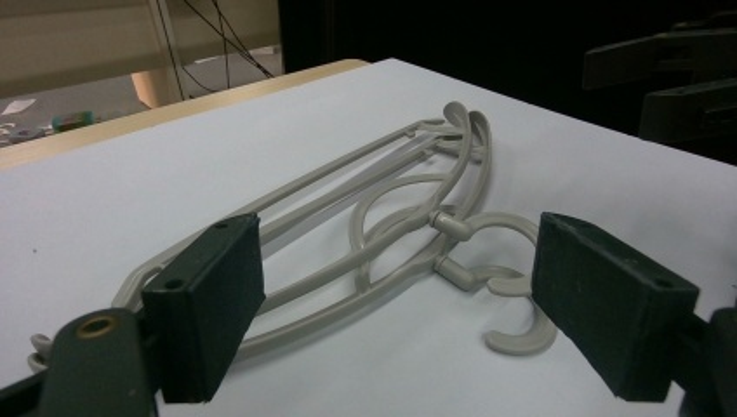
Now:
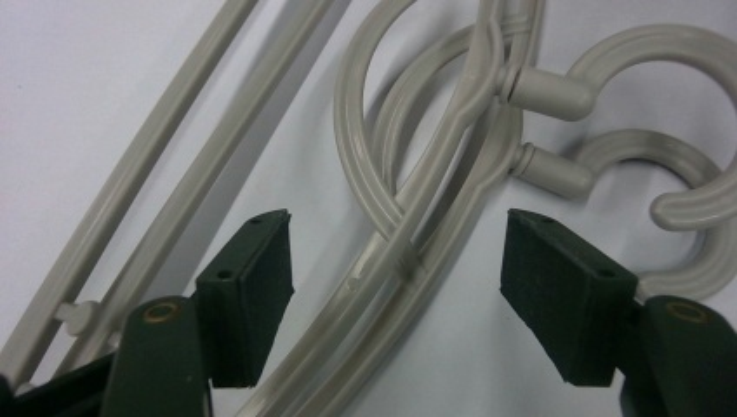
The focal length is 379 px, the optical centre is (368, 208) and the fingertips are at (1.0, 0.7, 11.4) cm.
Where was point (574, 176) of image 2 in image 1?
[465, 275]
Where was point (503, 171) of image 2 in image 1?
[427, 262]
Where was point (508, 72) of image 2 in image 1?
[434, 212]
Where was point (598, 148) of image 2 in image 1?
[484, 269]
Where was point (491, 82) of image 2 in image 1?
[425, 214]
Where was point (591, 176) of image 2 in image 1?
[474, 278]
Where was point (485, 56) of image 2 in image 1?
[427, 205]
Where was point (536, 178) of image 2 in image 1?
[445, 272]
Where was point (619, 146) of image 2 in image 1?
[495, 271]
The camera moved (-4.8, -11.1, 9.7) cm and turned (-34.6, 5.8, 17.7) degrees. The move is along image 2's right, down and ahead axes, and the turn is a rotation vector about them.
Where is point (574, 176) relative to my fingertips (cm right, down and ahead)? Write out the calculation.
In image 1: (465, 275)
Lens distortion: small
Corrected for the turn = (465, 275) rotated by (34.6, -5.8, -17.7) degrees = (411, 8)
Disparity in y = 8 - 176 = -168 px
Pixels from centre = 8 - 208 = -200 px
Depth = (focal length * move down - pixels from centre * move ahead) / disparity = (379 * (-11.1) - (-200) * 9.7) / (-168) = (-4206.9 - (-1940)) / (-168) = -2266.9 / (-168) = 13.5 cm
Right of the camera = (x - centre x) * depth / focal length = (574 - 368) * 13.5 / 379 = 7.3 cm
Down from the camera = (y - centre y) * depth / focal length = (176 - 208) * 13.5 / 379 = -1.1 cm
Offset = (right, down, depth) - fingertips = (7.3, -1.1, 13.5) - (1.0, 0.7, 11.4) = (6.3, -1.8, 2.1) cm
Between the fingers? no
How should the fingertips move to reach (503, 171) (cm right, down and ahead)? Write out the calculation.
In image 1: (427, 262)
Lens distortion: small
Corrected for the turn = (427, 262) rotated by (34.6, -5.8, -17.7) degrees = (368, 6)
Disparity in y = 6 - 171 = -165 px
Pixels from centre = 6 - 208 = -202 px
Depth = (focal length * move down - pixels from centre * move ahead) / disparity = (379 * (-11.1) - (-202) * 9.7) / (-165) = (-4206.9 - (-1959.4)) / (-165) = -2247.5 / (-165) = 13.6 cm
Right of the camera = (x - centre x) * depth / focal length = (503 - 368) * 13.6 / 379 = 4.8 cm
Down from the camera = (y - centre y) * depth / focal length = (171 - 208) * 13.6 / 379 = -1.3 cm
Offset = (right, down, depth) - fingertips = (4.8, -1.3, 13.6) - (1.0, 0.7, 11.4) = (3.8, -2.0, 2.2) cm
Between the fingers? no
